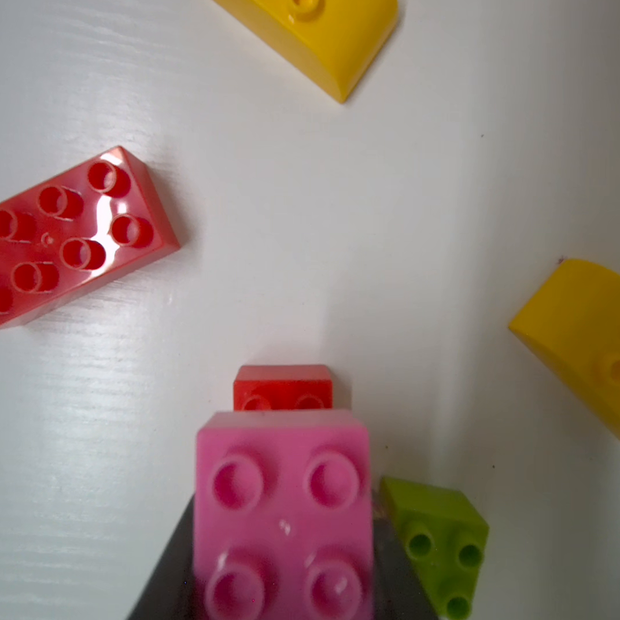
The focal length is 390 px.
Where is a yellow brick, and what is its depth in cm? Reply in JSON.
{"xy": [592, 325], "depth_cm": 12.5}
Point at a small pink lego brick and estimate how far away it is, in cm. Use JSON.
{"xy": [283, 539], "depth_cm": 6.9}
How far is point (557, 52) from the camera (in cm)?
13.4
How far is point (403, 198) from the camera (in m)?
0.136
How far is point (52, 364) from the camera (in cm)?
13.7
